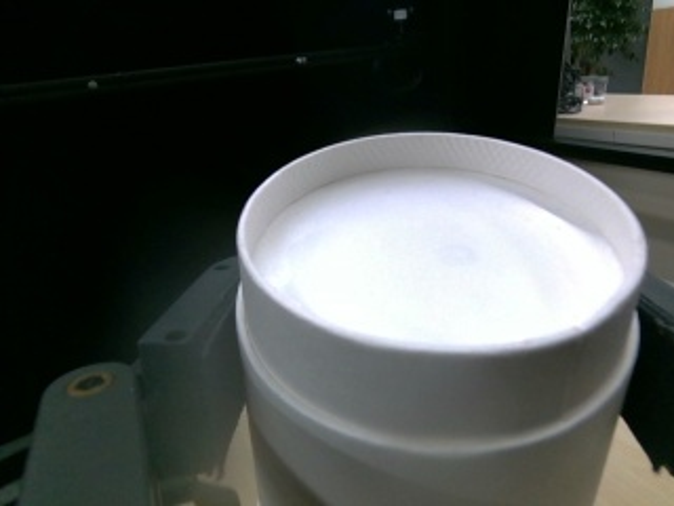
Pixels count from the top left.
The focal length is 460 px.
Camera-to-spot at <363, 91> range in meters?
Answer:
1.39 metres.
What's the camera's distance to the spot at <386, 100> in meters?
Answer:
1.44 metres.
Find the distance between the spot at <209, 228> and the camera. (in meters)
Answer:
1.31 metres.
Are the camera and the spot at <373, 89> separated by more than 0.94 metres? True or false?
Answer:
True.
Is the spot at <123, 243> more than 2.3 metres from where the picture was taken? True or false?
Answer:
False.
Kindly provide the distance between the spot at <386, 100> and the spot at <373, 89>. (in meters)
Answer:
0.06 metres.
